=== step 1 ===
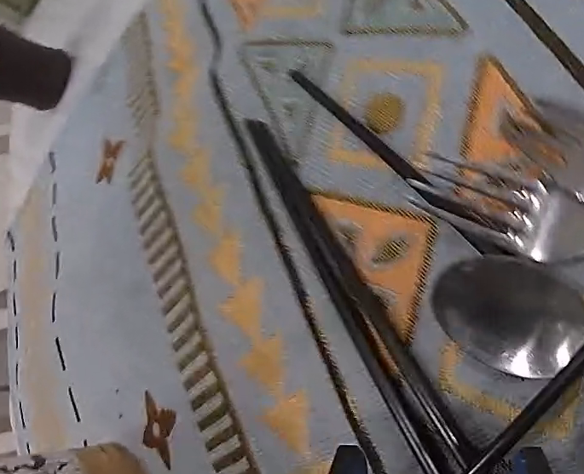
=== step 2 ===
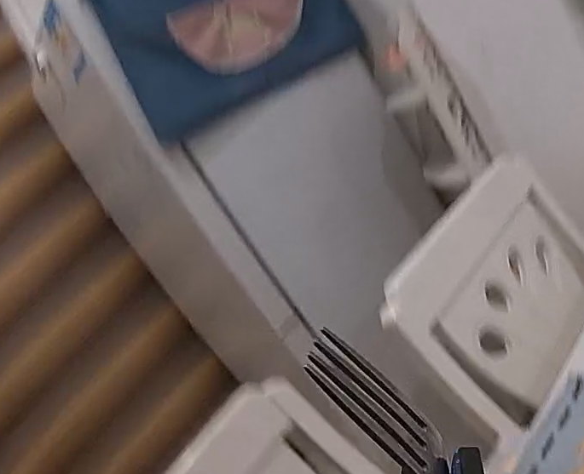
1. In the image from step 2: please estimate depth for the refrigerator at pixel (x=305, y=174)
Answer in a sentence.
The depth is 108.1 cm.
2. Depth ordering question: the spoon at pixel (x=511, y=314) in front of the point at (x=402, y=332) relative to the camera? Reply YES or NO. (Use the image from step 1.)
YES.
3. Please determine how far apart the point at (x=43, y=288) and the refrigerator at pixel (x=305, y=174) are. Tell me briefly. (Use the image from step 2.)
About 84.8 cm.
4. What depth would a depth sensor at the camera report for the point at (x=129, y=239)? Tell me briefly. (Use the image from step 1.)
Somewhere near 32.4 cm.
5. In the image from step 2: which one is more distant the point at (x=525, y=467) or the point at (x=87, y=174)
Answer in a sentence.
The point at (x=87, y=174) lies farther out.
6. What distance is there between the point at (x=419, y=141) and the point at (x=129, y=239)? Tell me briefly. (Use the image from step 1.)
Approximately 20.6 cm.
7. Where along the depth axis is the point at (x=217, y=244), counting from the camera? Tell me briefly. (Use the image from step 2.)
Roughly 98.6 cm.
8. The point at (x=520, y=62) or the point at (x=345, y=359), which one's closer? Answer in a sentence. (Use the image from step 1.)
Pretty sure it's the point at (x=520, y=62).
